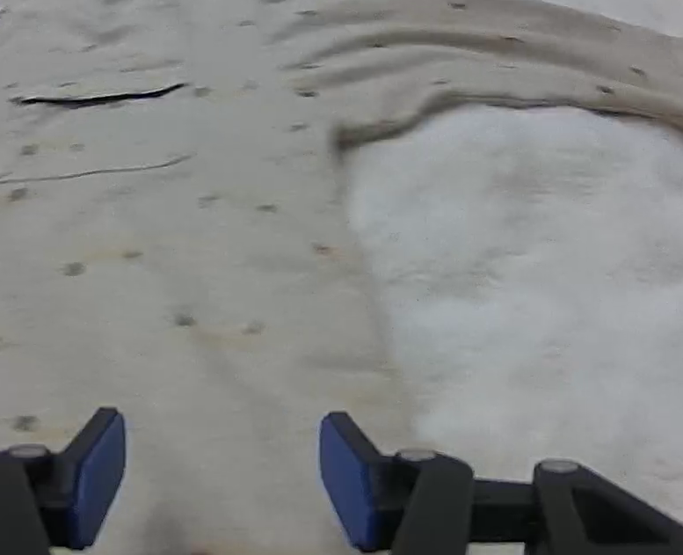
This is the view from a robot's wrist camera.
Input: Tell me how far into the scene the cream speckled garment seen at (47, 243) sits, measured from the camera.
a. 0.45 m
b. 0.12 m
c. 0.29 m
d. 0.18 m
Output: c
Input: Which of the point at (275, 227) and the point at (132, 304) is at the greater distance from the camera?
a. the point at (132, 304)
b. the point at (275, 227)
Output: b
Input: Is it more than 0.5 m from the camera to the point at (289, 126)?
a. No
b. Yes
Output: a
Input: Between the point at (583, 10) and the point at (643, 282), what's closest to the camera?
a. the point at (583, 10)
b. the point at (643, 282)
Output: b
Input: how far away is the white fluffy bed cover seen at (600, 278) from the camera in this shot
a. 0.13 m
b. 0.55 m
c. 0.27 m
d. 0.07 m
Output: c
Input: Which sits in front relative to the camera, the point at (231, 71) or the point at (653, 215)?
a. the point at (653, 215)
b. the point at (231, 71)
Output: a
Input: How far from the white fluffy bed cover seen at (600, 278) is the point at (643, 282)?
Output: 0.02 m
